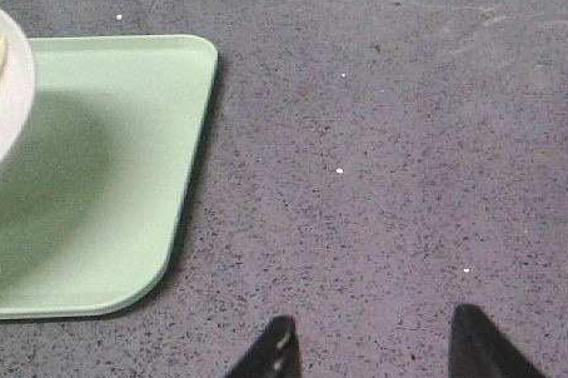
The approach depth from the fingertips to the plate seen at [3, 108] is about 24.6 centimetres.
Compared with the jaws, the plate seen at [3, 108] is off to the left.
